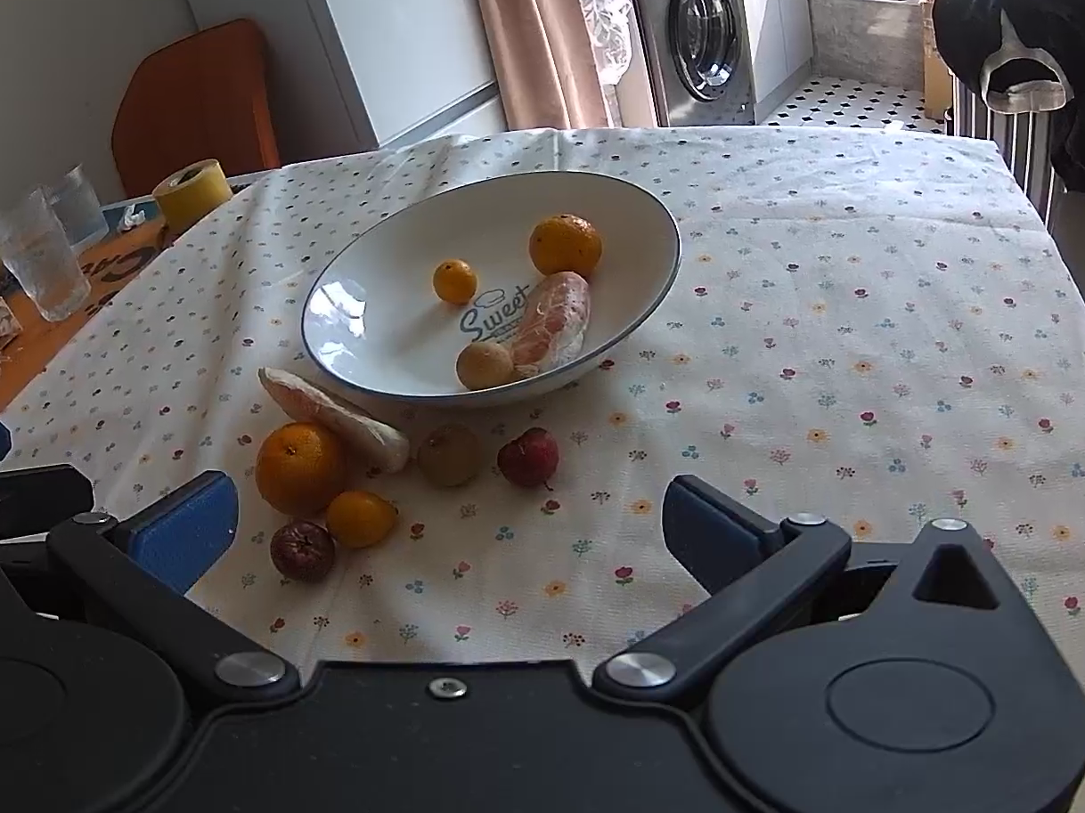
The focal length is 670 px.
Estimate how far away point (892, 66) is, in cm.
211.7
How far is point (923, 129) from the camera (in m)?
1.79
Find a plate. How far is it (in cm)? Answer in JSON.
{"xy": [375, 283], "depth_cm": 40.7}
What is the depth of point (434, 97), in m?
1.22
